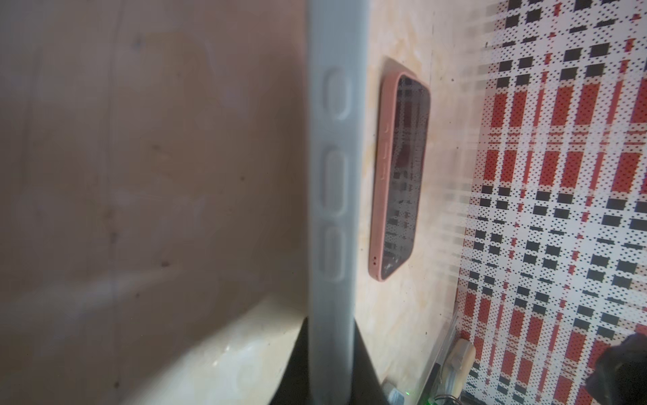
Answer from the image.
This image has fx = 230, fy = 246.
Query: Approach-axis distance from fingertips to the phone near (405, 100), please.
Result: about 0.112m
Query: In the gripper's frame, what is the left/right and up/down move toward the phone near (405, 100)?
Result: 0.057m to the right; 0.074m up
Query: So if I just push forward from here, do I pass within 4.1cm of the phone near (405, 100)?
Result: no
